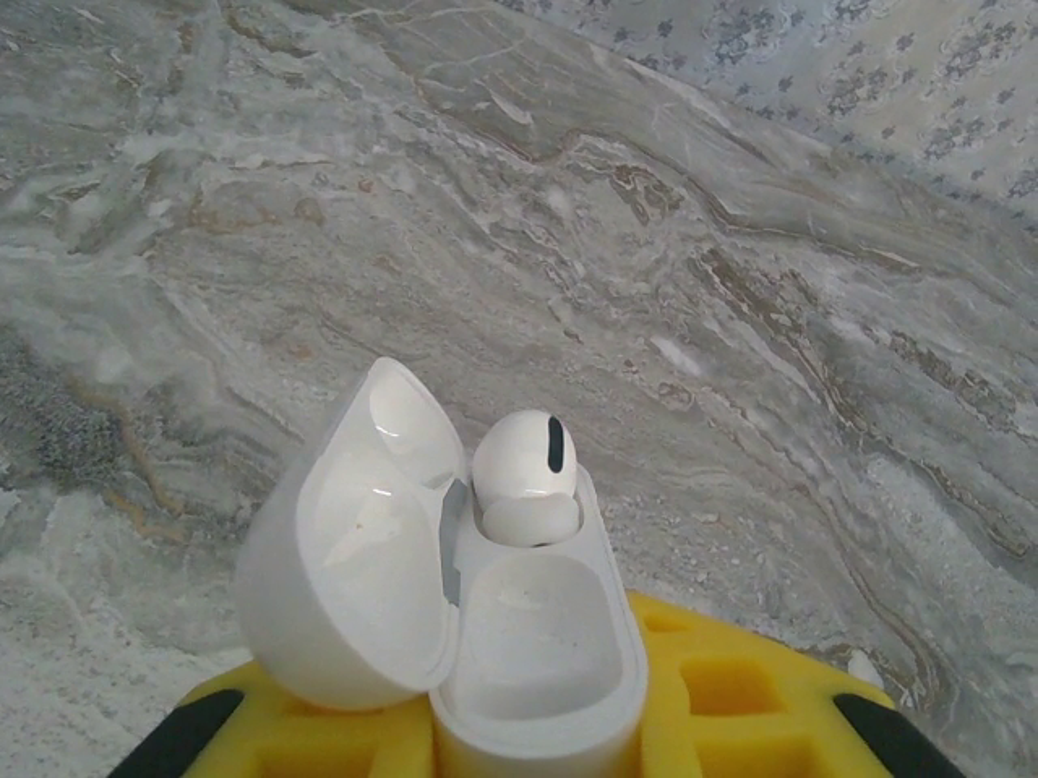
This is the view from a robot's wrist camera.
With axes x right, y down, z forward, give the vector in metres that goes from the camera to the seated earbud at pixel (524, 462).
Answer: (0.001, 0.009, 0.082)
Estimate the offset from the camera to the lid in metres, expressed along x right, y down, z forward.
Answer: (-0.015, 0.019, 0.055)
